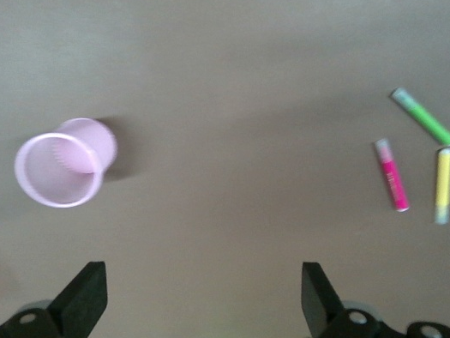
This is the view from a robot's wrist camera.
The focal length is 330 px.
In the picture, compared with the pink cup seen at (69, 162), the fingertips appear lower.
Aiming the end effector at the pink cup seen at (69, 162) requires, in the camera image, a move up.
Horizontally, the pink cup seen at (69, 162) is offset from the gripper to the left.
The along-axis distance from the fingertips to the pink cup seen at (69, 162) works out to 291 millimetres.
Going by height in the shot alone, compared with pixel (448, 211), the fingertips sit lower.
